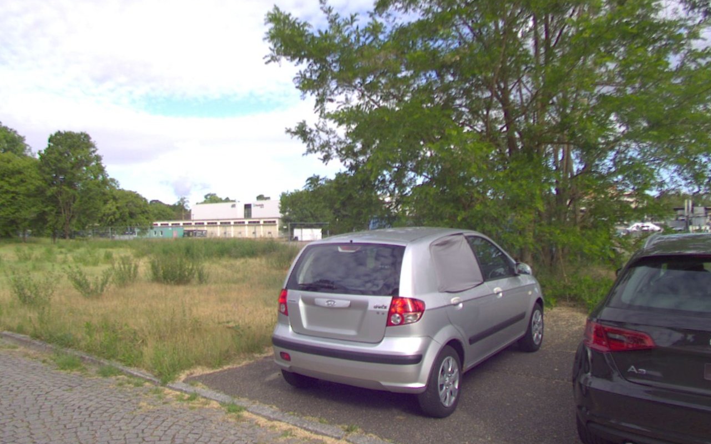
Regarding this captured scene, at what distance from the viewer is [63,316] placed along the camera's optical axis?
926 centimetres

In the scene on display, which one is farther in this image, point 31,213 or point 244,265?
point 31,213

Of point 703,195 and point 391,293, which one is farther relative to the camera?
point 703,195

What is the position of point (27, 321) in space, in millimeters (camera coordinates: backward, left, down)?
(-8597, 5355, 1575)

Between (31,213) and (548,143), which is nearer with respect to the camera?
(548,143)

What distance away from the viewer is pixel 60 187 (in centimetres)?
5336

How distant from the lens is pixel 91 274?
1858cm

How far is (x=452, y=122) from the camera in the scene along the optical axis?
28.4 ft

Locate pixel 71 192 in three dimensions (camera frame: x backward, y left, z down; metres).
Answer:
(-51.14, 27.44, -2.76)

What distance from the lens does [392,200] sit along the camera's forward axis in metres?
9.87

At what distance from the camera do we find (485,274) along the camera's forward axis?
5341mm

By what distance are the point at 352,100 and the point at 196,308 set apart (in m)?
4.79

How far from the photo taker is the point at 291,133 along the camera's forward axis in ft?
37.1

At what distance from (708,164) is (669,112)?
4.03 ft

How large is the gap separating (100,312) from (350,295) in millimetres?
7805

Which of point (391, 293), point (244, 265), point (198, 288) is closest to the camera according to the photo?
point (391, 293)

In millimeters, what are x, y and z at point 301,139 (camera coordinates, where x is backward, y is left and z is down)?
(-11757, 1153, -1721)

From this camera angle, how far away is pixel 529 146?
11.7 metres

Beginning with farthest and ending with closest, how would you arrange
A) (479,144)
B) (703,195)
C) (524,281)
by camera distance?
(703,195) → (479,144) → (524,281)

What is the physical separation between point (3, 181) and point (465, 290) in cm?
6597

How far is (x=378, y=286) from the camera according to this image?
4.95 meters

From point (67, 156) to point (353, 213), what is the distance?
174 feet

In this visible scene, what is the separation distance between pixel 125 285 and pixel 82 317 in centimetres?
412
